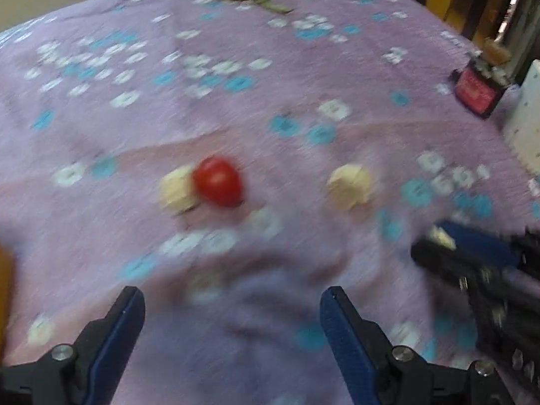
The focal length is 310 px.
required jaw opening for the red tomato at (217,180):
2.6 cm
